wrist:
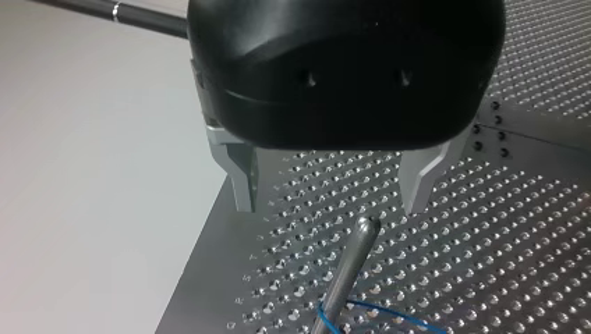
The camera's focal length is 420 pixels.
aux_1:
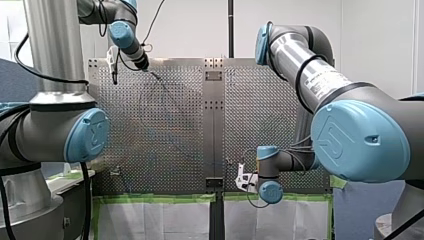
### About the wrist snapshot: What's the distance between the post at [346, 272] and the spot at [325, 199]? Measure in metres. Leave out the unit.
0.186

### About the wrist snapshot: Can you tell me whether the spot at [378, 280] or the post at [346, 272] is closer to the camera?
post at [346, 272]

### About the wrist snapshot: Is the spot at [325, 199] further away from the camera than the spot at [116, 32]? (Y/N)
N

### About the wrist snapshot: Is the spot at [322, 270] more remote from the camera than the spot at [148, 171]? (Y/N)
N

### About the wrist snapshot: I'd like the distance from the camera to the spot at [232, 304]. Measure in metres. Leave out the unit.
0.323

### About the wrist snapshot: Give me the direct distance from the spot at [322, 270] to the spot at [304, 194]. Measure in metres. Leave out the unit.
0.082

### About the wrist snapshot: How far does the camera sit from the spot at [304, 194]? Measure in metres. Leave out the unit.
0.405

